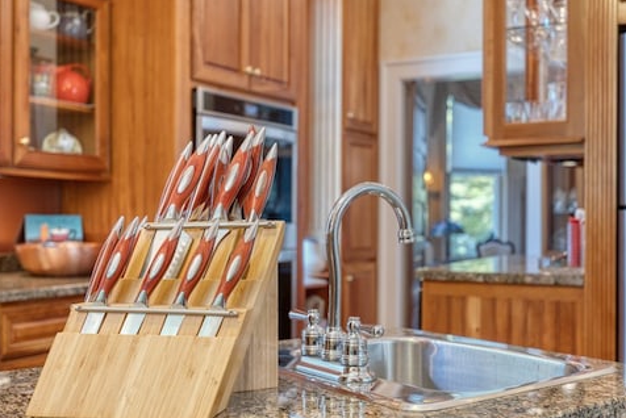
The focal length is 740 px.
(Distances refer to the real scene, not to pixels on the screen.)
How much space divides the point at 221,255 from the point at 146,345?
170mm

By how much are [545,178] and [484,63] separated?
180cm

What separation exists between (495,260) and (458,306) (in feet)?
2.02

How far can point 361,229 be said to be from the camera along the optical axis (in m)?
4.52

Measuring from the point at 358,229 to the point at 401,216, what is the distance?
10.6 ft

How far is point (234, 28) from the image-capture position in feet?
10.4

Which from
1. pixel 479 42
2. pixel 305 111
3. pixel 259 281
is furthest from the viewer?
pixel 479 42

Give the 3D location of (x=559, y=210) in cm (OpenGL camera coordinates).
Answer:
(142, -1, -421)

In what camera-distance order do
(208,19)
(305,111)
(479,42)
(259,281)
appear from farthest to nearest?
(479,42)
(305,111)
(208,19)
(259,281)

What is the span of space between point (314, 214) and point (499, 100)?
199cm

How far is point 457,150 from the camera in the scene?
195 inches

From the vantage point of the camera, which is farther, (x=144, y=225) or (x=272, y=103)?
(x=272, y=103)

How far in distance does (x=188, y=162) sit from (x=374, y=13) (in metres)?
3.81

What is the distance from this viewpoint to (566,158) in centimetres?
290

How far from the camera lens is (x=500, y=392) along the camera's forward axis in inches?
39.7

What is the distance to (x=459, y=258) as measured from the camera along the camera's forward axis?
489cm

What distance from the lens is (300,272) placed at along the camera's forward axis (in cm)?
354

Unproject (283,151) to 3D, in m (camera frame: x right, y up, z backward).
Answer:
(-0.13, 0.26, -3.44)

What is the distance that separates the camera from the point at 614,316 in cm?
220

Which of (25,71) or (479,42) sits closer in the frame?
(25,71)

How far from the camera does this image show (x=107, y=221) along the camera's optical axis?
10.2 ft

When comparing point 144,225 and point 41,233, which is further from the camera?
point 41,233

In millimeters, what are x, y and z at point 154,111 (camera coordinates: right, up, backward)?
(-627, 388, -2996)
